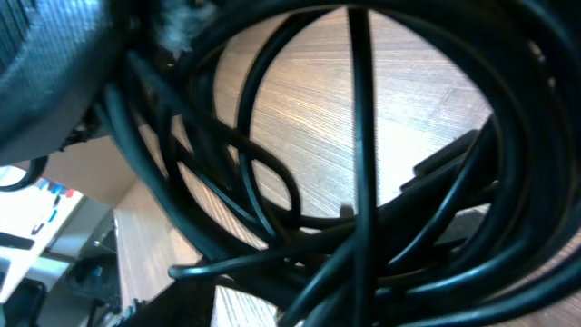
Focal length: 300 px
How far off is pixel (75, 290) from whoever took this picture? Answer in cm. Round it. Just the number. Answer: 203
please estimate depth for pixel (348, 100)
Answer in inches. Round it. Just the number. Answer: 14
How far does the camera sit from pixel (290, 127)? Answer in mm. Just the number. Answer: 420
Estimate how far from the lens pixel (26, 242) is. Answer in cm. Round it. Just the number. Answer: 176
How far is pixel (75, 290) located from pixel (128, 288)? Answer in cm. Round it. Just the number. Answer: 205
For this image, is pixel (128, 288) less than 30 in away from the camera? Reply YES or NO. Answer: YES.
